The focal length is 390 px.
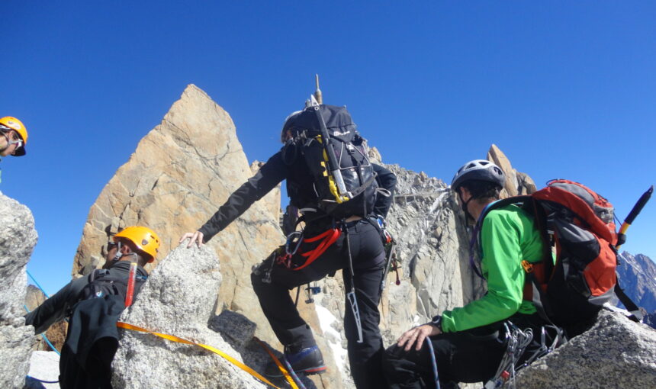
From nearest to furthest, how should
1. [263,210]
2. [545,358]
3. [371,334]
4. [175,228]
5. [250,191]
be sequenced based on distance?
[545,358] < [371,334] < [250,191] < [175,228] < [263,210]

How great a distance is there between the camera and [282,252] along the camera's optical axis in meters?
4.83

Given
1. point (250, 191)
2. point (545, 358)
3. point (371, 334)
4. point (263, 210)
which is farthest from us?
point (263, 210)

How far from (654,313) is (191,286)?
40.2 feet

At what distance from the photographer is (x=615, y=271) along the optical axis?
3176 millimetres

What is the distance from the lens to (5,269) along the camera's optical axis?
4066 mm

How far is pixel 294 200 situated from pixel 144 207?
658 centimetres

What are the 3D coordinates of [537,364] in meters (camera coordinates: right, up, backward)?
(1.68, -1.36, -3.11)

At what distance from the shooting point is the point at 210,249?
483 centimetres

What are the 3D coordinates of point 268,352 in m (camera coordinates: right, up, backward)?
(-0.83, -2.18, -5.37)

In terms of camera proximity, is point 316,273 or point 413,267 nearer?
point 316,273

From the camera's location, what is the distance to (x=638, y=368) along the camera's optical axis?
2711 millimetres

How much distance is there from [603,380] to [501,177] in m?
2.00

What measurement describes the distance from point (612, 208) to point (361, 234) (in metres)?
2.40

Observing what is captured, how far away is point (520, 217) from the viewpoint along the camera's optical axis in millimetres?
3391

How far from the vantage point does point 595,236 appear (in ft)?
10.2

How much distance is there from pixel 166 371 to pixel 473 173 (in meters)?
3.80

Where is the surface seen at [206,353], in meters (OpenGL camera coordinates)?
(-1.26, -1.65, -4.02)

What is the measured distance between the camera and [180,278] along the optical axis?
14.2 ft

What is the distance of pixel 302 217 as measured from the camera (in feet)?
16.7

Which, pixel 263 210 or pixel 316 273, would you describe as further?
pixel 263 210

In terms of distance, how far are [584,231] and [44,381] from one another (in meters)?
6.98
